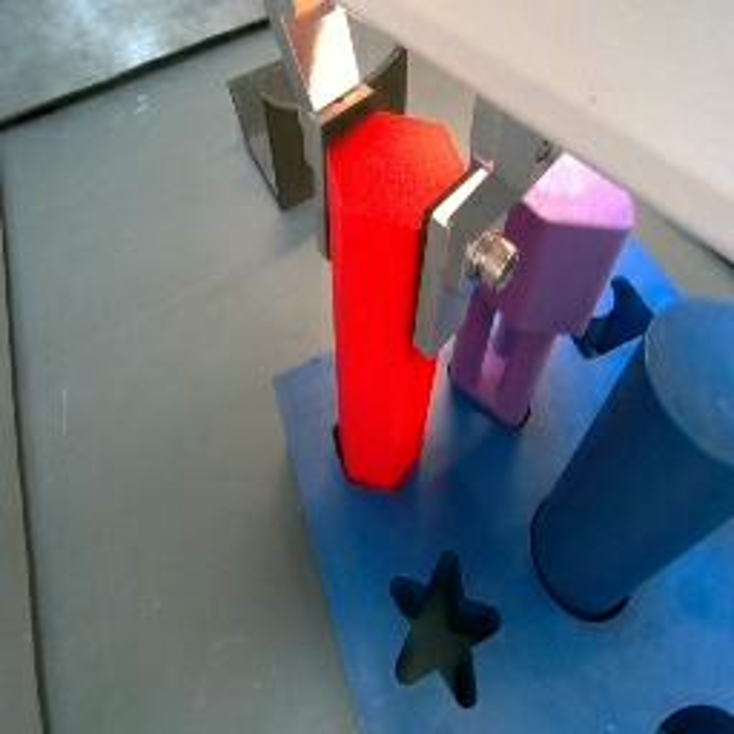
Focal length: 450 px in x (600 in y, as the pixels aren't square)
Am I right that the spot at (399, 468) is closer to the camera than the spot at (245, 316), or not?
yes
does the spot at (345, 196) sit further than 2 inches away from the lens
yes
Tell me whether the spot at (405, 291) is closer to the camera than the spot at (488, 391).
yes
